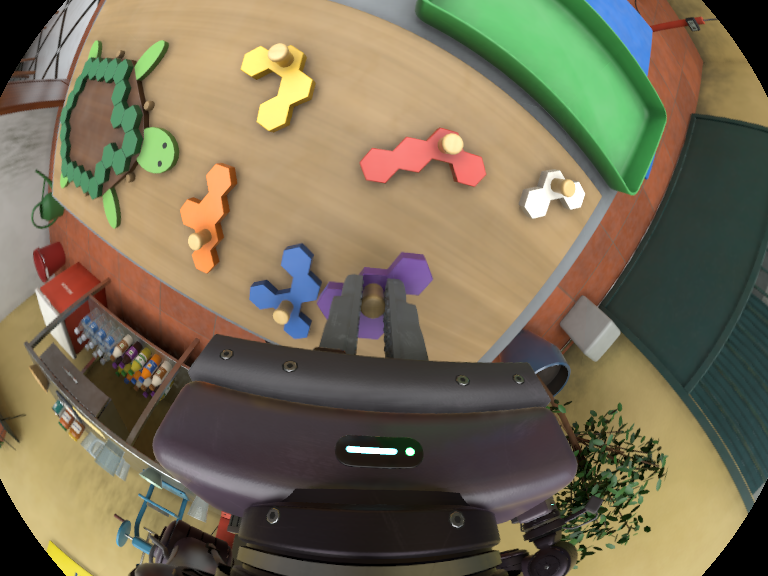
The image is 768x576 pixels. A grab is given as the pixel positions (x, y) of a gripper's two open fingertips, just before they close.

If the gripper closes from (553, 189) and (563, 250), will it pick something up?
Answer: No

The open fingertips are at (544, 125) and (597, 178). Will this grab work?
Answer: No

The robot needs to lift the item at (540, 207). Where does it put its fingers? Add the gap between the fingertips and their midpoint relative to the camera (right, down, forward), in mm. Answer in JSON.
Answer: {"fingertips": [[549, 158], [555, 214]], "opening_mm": 52, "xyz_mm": [148, -88, 180]}

